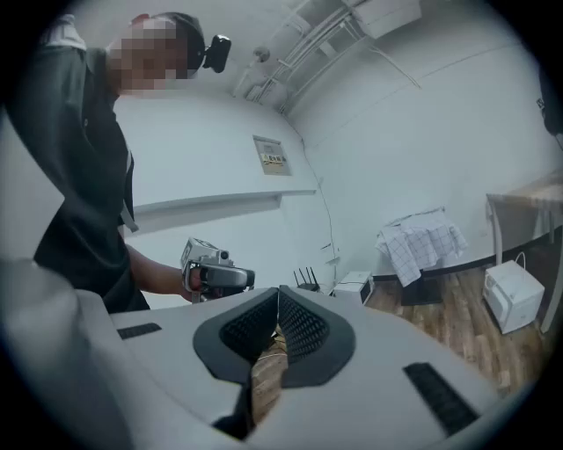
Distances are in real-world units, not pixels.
distance from point column 332, row 266 to point column 276, row 274 ... 0.82 m
camera-to-point column 332, row 266 distance ... 1.69 m
point column 325, row 127 distance from viewpoint ... 1.64 m
depth reading for point column 249, row 162 ... 1.26 m
depth reading for point column 276, row 274 ... 1.32 m
foreground pick, point column 241, row 282 vs point column 391, row 279 ... Point column 241, row 282
range point column 241, row 282 to point column 260, row 141 ... 1.75 m
